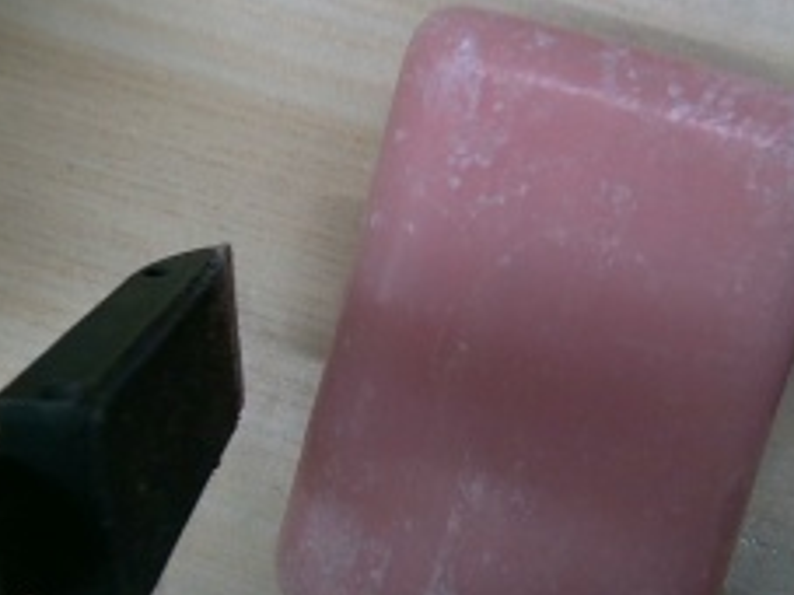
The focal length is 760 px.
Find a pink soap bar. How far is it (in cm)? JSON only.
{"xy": [561, 348], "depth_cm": 8.5}
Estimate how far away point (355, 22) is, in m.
0.113
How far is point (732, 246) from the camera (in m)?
0.082
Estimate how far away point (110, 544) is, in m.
0.063
